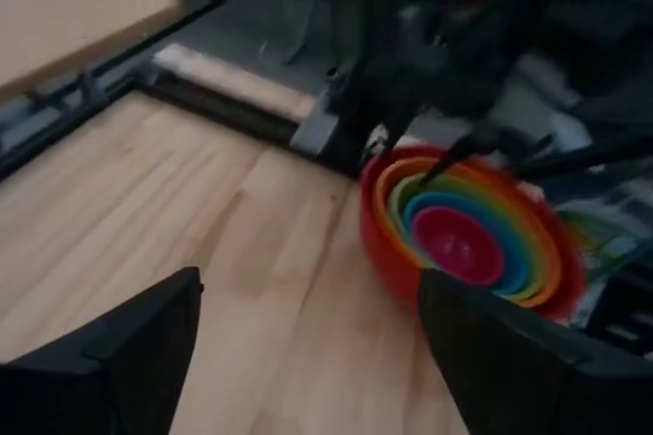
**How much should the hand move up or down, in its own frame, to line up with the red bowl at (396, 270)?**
down: 127 mm

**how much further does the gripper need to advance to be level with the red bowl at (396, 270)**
approximately 261 mm

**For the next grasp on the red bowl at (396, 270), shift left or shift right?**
right

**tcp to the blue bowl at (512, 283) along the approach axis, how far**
approximately 297 mm

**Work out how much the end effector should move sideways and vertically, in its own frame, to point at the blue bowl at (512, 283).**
right: 250 mm and down: 162 mm

